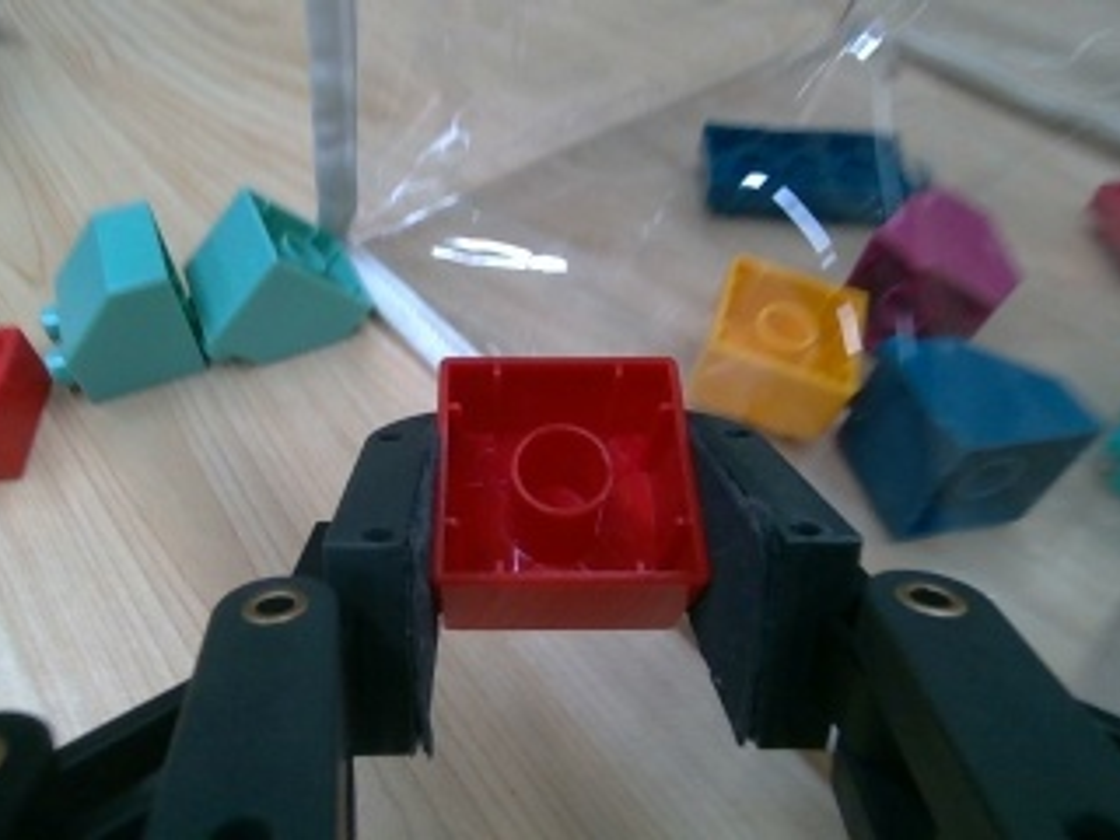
To put the teal toy block at [117, 320] where the blue block at [964, 432] is, should it go right or left in the photo? -> right
The blue block at [964, 432] wider than 90 mm? -> no
